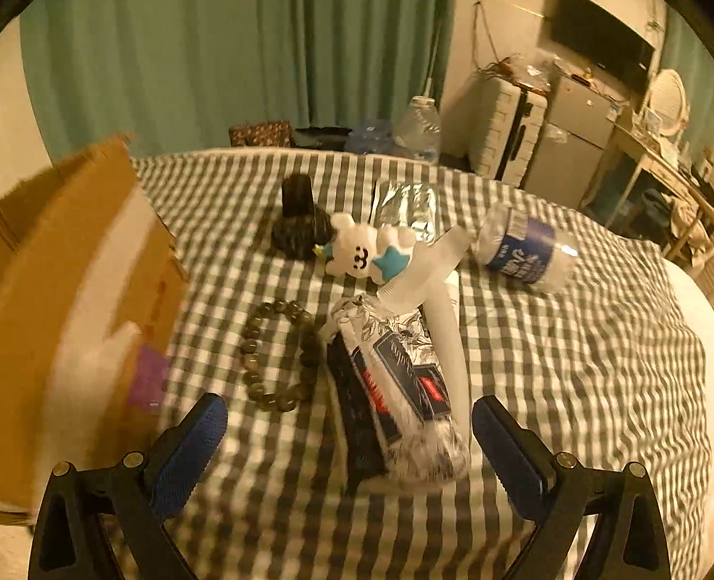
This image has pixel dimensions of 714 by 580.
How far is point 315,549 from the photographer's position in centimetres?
11.3

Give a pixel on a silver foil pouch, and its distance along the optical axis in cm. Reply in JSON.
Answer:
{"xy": [409, 210], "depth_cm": 26.8}

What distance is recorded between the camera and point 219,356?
0.602 feet

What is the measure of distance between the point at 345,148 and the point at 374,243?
4.461 feet

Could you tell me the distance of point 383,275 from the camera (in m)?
0.211

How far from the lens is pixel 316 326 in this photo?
200mm

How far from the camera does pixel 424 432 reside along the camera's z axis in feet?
0.377

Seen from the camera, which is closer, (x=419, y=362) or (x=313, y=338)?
(x=419, y=362)

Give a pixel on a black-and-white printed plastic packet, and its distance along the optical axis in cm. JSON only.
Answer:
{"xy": [399, 392], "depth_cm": 12.6}

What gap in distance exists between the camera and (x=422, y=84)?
4.740ft

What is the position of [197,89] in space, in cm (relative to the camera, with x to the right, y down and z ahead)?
(-58.5, -76.6, 81.3)

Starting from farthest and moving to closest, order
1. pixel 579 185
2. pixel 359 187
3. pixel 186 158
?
1. pixel 579 185
2. pixel 186 158
3. pixel 359 187

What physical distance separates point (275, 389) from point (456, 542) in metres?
0.142

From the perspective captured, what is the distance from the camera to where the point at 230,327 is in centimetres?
19.8

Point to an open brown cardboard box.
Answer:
(70, 290)

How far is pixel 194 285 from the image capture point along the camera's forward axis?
0.218 m

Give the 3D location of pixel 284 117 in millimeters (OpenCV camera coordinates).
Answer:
(-436, -1080, 1600)

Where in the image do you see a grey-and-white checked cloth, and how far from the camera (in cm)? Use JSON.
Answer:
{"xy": [578, 367], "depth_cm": 18.2}

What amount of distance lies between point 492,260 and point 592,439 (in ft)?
0.535

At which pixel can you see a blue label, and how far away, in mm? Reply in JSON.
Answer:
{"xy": [526, 253], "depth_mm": 211}

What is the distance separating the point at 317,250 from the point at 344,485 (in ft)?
0.551

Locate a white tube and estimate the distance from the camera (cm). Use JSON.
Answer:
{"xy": [450, 347], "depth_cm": 17.4}

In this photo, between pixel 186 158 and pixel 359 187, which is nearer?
pixel 359 187
